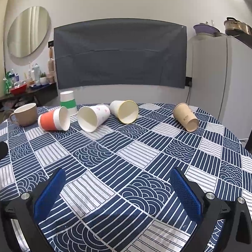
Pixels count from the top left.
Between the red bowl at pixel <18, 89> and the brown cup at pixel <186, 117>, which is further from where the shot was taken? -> I'd go with the red bowl.
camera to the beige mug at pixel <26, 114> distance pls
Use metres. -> I'd estimate 0.362 m.
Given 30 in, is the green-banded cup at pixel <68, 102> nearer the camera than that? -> Yes.
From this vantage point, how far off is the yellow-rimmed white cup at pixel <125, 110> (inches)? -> It's roughly 16.0 in from the lens.
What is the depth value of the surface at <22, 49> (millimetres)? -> I'd estimate 795 mm.
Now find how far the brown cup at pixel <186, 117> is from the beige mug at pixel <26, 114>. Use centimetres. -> ~54.5 cm
